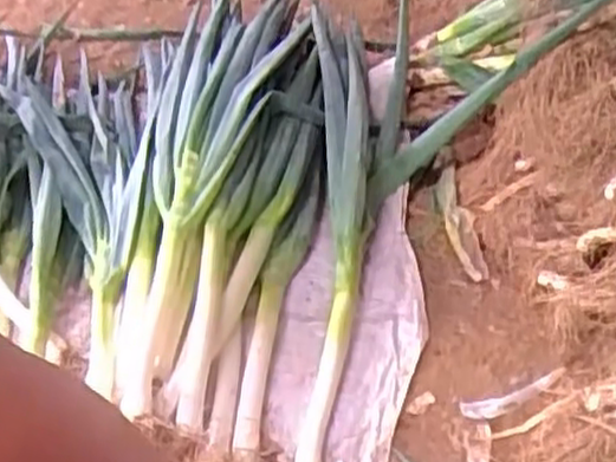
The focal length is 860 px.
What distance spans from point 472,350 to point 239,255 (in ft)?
1.098

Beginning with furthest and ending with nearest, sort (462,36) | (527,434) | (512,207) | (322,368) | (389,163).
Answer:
1. (462,36)
2. (389,163)
3. (512,207)
4. (322,368)
5. (527,434)

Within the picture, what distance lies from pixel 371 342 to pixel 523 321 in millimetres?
196

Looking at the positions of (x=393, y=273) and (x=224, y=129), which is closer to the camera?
(x=393, y=273)

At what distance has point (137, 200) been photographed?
1259 millimetres

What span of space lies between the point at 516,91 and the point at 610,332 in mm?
397

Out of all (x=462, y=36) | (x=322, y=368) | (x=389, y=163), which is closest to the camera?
(x=322, y=368)

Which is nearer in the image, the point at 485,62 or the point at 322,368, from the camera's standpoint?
the point at 322,368

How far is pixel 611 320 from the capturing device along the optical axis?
38.72 inches

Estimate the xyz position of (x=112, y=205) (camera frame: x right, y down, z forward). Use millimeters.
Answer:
(-294, -39, 1306)

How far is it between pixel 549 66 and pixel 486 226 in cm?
23.4

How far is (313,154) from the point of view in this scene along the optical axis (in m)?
1.331

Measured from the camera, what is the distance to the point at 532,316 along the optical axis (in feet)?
3.548

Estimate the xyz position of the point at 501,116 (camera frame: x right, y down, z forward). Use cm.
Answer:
(28.5, -16.8, 125.0)

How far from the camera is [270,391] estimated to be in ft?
3.416

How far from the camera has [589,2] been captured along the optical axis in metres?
1.199

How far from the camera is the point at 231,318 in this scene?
1.160 m

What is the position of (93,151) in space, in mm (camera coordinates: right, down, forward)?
(-340, -126, 1374)

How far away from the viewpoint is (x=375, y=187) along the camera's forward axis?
130.3cm

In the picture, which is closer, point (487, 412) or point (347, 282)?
point (487, 412)

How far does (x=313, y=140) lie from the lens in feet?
4.375

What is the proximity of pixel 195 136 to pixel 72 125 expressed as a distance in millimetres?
251

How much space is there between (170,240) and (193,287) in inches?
2.82
